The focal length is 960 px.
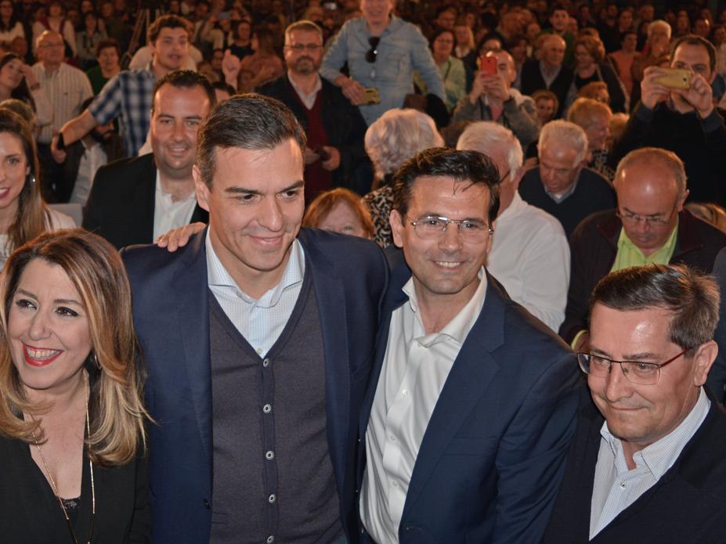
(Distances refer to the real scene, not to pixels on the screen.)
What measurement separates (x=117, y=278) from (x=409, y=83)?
5.12 meters

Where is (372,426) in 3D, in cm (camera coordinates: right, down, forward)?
(3, 43, 269)

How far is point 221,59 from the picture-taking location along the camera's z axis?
10.6 m

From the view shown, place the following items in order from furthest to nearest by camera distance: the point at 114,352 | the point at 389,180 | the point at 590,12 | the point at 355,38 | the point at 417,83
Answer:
the point at 590,12, the point at 417,83, the point at 355,38, the point at 389,180, the point at 114,352

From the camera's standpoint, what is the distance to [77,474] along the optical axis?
92.0 inches

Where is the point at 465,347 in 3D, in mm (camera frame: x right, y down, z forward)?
(263, 193, 2470)

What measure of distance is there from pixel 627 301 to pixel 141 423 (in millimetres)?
1226

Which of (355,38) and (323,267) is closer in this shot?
(323,267)

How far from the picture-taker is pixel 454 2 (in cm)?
1434

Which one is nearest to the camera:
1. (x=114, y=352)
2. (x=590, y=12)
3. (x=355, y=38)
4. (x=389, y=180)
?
(x=114, y=352)

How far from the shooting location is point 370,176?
6.32 metres

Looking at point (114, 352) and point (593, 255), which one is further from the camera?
point (593, 255)

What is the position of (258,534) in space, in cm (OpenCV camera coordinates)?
(-27, 68, 250)

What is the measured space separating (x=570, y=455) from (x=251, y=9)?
1212 cm

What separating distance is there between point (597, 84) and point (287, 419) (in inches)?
262

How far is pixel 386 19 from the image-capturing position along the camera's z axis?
22.9 ft

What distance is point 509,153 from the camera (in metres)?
4.37

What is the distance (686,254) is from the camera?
3.97 metres

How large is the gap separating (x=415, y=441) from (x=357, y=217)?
1744 millimetres

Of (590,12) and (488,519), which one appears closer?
(488,519)

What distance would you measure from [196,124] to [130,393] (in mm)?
1748

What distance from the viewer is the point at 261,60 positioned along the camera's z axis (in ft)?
26.8

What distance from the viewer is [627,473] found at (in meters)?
2.31
